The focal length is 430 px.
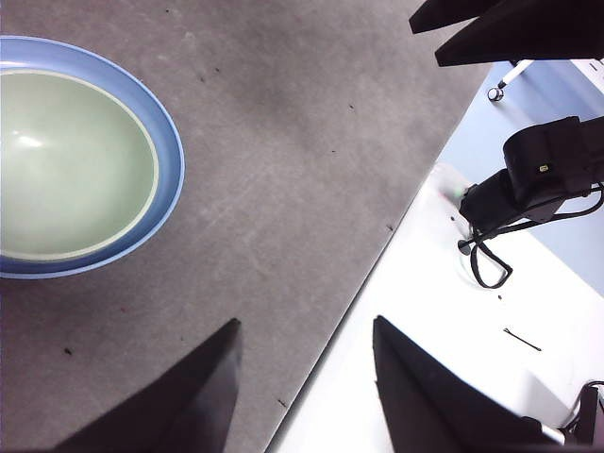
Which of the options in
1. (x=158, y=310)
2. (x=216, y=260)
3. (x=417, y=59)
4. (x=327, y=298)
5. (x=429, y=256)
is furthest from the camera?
(x=417, y=59)

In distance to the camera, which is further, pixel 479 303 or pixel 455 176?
pixel 455 176

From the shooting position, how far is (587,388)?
0.494 metres

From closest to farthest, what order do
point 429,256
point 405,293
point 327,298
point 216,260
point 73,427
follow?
1. point 73,427
2. point 216,260
3. point 327,298
4. point 405,293
5. point 429,256

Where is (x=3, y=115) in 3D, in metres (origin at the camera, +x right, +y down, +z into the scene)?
(-0.228, -0.083, 0.320)

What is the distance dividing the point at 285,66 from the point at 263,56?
27 mm

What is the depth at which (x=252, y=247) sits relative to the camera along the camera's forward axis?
0.383 meters

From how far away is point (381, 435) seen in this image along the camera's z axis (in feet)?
1.195

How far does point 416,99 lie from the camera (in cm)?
59.5

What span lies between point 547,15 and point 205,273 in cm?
28.5

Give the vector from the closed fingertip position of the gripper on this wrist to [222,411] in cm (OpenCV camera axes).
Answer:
(-2.1, 1.4, -2.2)

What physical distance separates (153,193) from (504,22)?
0.849 feet

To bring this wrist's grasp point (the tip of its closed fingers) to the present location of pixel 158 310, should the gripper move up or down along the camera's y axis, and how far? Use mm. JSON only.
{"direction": "down", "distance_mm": 33}

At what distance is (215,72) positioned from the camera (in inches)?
17.55

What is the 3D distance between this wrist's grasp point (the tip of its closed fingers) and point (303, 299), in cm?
26.4

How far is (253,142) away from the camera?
432 millimetres

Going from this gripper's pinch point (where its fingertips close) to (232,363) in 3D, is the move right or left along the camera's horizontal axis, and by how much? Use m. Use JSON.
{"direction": "left", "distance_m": 0.020}

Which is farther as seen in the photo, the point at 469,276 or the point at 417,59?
the point at 417,59

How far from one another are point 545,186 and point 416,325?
18.5cm

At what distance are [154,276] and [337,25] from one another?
0.430 metres

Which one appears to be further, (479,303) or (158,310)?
(479,303)

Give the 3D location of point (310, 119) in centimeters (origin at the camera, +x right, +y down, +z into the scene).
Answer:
(0.2, -12.2, 48.4)

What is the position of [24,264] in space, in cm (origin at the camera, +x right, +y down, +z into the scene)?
(-18.1, 2.4, 27.4)

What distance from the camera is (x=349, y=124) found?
0.510m

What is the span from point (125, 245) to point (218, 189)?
109 millimetres

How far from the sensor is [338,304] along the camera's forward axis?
1.310 feet

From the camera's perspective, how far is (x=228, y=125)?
0.426m
